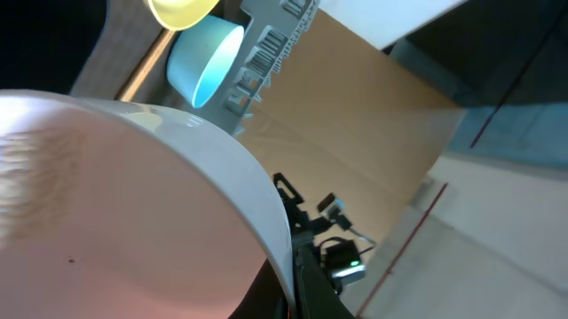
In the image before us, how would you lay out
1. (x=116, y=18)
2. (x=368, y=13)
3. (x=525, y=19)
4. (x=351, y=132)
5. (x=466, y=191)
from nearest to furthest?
(x=116, y=18)
(x=368, y=13)
(x=351, y=132)
(x=525, y=19)
(x=466, y=191)

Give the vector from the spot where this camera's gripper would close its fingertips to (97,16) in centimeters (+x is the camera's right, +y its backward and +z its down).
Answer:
(-9.2, -4.5, -10.5)

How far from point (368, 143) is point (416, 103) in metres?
0.24

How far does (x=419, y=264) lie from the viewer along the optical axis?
9.908ft

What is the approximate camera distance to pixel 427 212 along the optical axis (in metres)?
3.03

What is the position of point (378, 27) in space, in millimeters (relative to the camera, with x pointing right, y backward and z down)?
(309, -956, -442)

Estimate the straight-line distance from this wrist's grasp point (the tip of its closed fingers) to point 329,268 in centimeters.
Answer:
45.9

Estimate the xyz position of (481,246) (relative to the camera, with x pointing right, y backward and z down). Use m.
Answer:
(1.667, -2.434, 0.740)

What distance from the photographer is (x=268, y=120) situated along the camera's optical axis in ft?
3.37

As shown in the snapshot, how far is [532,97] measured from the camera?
1990mm

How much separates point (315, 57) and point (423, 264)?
9.121ft

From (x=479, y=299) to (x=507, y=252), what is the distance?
49.4 centimetres

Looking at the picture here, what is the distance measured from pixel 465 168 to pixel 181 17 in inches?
119.06

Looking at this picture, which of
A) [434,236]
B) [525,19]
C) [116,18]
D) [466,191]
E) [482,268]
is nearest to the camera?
[116,18]

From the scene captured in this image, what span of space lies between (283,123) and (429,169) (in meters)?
0.60

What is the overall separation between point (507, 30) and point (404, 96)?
68.6 centimetres

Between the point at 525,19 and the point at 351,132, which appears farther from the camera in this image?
the point at 525,19

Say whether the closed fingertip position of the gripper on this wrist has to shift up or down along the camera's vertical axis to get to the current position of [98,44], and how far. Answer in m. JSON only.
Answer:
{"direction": "up", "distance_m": 0.119}

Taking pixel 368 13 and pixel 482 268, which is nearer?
pixel 368 13

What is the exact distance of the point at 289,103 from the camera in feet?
3.36

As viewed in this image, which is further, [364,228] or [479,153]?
[479,153]

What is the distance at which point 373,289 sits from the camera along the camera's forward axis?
11.036 feet

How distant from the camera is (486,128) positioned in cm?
248.2

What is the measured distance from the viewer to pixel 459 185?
2749 mm

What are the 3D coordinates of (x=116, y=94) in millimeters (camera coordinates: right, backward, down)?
(-162, -274, -63)

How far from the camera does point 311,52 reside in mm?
1005

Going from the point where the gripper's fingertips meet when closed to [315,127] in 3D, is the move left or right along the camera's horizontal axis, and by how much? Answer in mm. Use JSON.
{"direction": "right", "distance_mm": 108}
